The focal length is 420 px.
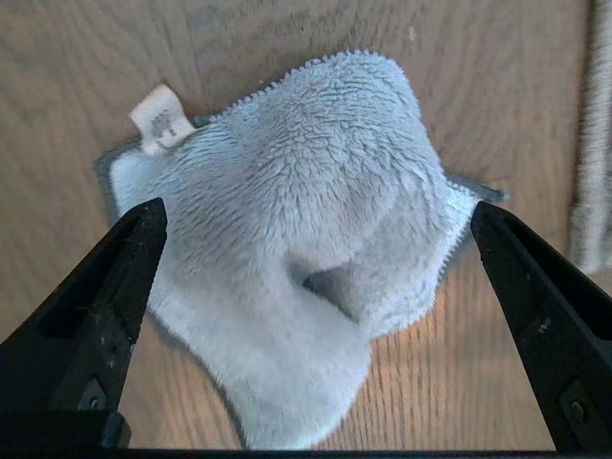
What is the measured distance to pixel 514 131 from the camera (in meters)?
0.176

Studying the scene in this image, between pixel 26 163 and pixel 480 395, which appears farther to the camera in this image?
pixel 480 395

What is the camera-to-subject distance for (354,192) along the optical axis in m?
0.132

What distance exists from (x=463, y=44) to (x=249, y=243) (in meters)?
0.110

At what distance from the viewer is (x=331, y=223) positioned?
0.444 ft

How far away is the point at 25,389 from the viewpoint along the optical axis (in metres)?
0.060

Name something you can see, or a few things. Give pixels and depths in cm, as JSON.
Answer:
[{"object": "small white tag", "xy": [161, 119], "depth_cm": 15.4}, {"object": "cloth", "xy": [298, 211], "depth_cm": 13.7}]

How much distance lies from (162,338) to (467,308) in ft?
0.499

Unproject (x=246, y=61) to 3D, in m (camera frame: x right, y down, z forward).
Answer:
(-0.022, -0.061, 0.152)

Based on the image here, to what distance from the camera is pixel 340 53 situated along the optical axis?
0.154 meters

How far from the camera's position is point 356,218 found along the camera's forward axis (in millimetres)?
133

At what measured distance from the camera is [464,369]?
231mm

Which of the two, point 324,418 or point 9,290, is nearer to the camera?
point 324,418

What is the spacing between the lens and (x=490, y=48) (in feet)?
0.531

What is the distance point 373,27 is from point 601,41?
0.088 metres

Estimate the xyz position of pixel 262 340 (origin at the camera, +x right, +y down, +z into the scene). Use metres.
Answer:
(-0.016, 0.039, 0.144)

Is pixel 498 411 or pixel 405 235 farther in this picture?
pixel 498 411

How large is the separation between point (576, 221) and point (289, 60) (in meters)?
0.149
